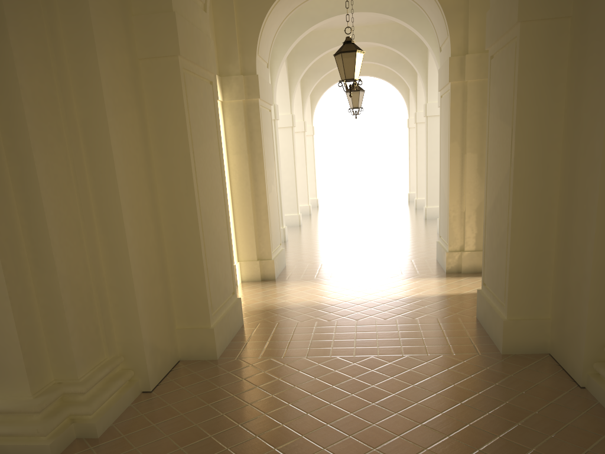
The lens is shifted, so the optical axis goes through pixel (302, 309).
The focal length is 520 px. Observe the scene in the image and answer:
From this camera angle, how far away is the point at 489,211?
22.3ft

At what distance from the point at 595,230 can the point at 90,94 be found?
16.1 ft

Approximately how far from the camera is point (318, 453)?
14.3 ft

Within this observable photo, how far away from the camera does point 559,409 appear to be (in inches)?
189

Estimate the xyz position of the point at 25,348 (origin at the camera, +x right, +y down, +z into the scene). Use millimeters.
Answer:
(-2467, 346, 4612)

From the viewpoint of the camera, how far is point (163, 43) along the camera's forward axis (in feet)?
18.5

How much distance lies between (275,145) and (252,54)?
17.8 ft

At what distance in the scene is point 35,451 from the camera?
14.8ft

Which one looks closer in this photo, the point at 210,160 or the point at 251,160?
the point at 210,160

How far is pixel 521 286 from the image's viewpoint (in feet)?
19.6

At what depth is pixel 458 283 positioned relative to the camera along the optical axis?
959cm

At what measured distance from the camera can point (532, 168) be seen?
18.4 ft

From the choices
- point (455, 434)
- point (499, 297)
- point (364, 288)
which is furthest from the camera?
point (364, 288)

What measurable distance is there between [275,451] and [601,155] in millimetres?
3880

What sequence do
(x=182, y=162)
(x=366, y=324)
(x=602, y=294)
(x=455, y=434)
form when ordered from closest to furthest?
(x=455, y=434), (x=602, y=294), (x=182, y=162), (x=366, y=324)

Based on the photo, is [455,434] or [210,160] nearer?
[455,434]

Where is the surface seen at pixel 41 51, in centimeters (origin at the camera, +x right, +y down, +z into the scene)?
(-230, -227, 455)

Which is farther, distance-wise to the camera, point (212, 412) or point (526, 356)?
point (526, 356)

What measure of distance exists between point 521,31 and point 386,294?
186 inches

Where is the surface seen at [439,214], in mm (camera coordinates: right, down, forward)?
(3042, -2096, 11458)

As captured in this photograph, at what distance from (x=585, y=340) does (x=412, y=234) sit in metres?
11.0

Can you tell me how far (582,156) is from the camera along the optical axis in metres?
5.00

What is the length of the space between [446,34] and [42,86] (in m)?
7.66
